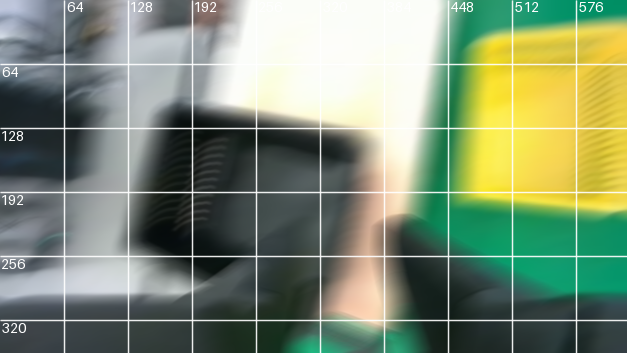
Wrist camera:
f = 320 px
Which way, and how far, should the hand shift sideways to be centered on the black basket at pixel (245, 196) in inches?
left: 2.9 inches
